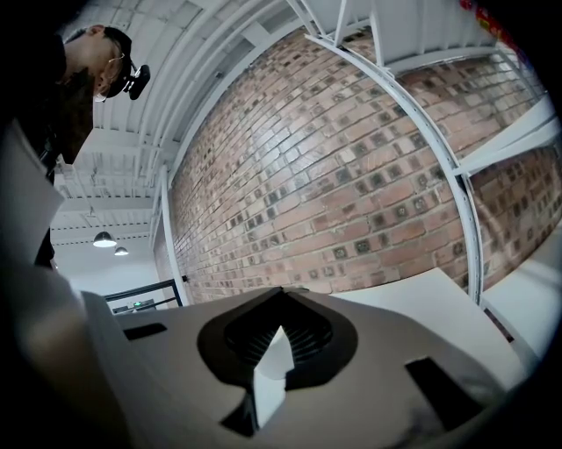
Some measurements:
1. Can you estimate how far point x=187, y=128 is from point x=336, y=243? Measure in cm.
Approximately 238.4 cm
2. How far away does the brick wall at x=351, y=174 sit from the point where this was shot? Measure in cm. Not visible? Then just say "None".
Approximately 40.2 cm
